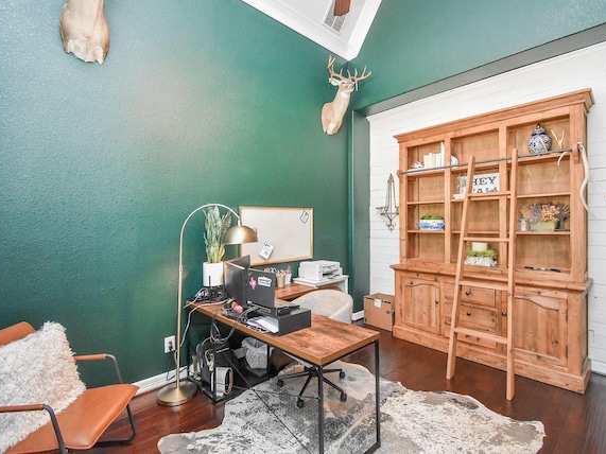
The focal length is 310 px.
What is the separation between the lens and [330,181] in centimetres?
416

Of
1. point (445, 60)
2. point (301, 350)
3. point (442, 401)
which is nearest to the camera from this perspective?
point (301, 350)

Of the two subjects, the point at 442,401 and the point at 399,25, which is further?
the point at 399,25

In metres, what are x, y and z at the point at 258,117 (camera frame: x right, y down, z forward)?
(-0.48, -1.20, 3.37)

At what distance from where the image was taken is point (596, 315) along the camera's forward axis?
2776 mm

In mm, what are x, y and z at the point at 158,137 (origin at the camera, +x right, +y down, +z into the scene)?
(-1248, -779, 2709)

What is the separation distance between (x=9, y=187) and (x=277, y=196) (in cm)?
222

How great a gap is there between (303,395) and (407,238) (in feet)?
7.40

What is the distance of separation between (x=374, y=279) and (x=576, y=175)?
106 inches

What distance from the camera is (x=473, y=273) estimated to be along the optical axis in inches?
122

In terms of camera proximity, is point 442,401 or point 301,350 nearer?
point 301,350

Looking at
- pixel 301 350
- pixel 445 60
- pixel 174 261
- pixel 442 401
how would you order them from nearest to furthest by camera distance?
1. pixel 301 350
2. pixel 442 401
3. pixel 174 261
4. pixel 445 60

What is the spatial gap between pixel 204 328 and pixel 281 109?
8.26ft

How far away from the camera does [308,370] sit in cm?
259

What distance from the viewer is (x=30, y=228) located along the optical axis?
217 cm

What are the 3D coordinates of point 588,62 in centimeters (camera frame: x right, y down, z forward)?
(270, -156, 279)

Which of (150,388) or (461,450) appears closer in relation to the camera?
(461,450)

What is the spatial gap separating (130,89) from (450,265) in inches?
140

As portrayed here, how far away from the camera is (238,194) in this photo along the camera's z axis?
323cm

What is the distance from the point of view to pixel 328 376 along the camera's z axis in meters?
2.76

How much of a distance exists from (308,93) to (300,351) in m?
3.20

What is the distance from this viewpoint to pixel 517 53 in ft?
9.28

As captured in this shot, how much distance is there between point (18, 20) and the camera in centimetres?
214
